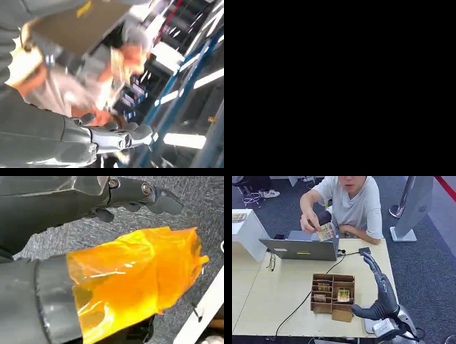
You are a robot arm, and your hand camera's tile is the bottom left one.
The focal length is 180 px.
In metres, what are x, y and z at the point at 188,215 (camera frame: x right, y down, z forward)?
(0.271, -0.158, 0.596)

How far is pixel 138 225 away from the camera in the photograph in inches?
26.94

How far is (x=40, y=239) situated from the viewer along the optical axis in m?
0.907

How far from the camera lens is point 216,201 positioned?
55.0 centimetres

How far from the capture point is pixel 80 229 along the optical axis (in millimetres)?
799

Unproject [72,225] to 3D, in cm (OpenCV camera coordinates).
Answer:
(-17.0, -15.3, 81.5)

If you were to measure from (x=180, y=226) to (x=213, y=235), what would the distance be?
119mm

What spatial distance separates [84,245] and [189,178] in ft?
1.649

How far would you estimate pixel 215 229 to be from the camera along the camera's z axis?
566mm

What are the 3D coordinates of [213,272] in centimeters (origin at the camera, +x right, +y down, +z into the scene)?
(36.2, 4.4, 59.9)

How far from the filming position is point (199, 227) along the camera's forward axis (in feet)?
1.931

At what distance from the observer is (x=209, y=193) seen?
55.4 cm

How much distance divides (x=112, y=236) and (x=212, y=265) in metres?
0.400

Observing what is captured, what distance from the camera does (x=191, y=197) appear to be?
1.904ft

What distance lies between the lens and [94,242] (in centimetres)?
78.5
